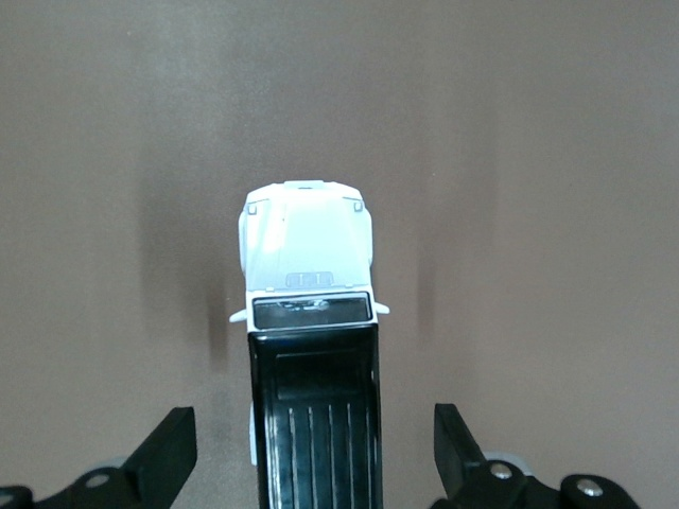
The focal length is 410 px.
Q: The spot at [88, 169] — depth?
(A) 9.4 centimeters
(B) 16.5 centimeters
A: (B)
Q: The spot at [486, 417] — depth?
(A) 20.0 centimeters
(B) 10.7 centimeters
A: (A)
Q: Who is nearer to the camera, the spot at [243, 74] or the spot at [275, 416]?
(A) the spot at [243, 74]
(B) the spot at [275, 416]
A: (B)
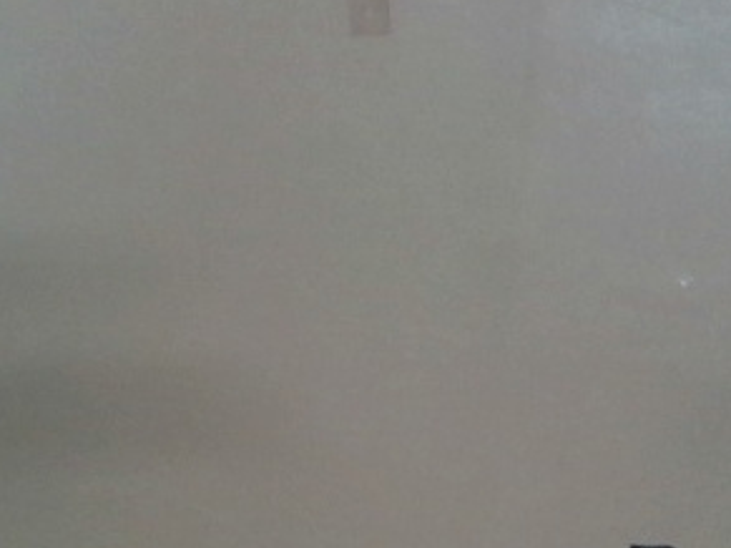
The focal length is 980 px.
Q: The spot at [405, 333] — depth?
(A) 29.0 centimeters
(B) 14.6 centimeters
(C) 57.6 centimeters
(D) 7.3 centimeters
A: (C)
Q: The spot at [463, 59] — depth?
(A) 55.1 centimeters
(B) 38.3 centimeters
A: (A)
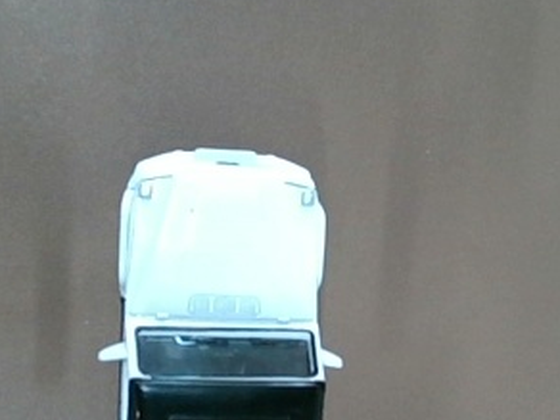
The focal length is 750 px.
Q: The spot at [547, 192] — depth?
(A) 34.4 centimeters
(B) 22.3 centimeters
A: (B)
Q: The spot at [443, 344] — depth?
(A) 21.9 centimeters
(B) 12.1 centimeters
A: (A)
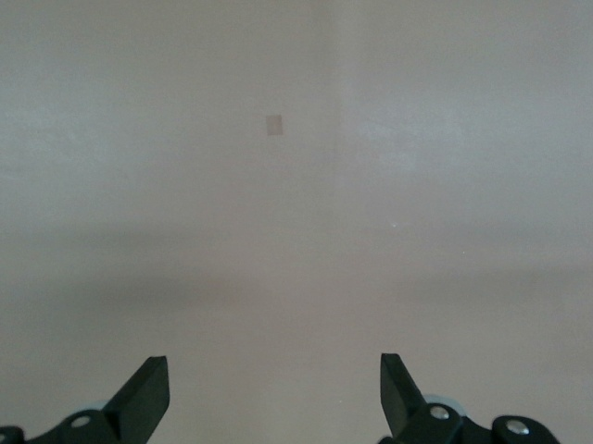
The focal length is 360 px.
Q: The spot at [405, 268] — depth?
(A) 18.8 centimeters
(B) 104.8 centimeters
(C) 33.4 centimeters
(D) 59.2 centimeters
A: (D)
Q: The spot at [32, 117] — depth?
(A) 51.8 centimeters
(B) 90.9 centimeters
A: (A)
